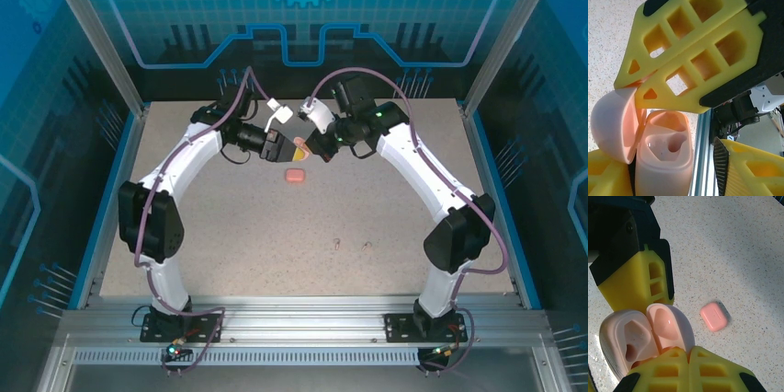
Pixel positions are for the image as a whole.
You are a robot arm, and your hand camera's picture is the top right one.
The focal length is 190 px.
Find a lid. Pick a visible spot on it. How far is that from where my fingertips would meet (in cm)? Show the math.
Where the fingertips would meet: pixel (678, 148), depth ≈ 9.3 cm
Lid: pixel (613, 118), depth ≈ 6.1 cm
Forward = object depth − fingertip depth = 6.1 − 9.3 = -3.2 cm
Right of the fingertips ≈ -2.1 cm
Down from the fingertips ≈ -2.2 cm
Distance = √(forward² + right² + down²) = √((-3.2)² + (-2.1)² + (-2.2)²) = 4.4 cm
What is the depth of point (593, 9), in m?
0.426
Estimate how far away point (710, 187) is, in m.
0.446
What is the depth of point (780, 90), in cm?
11.5
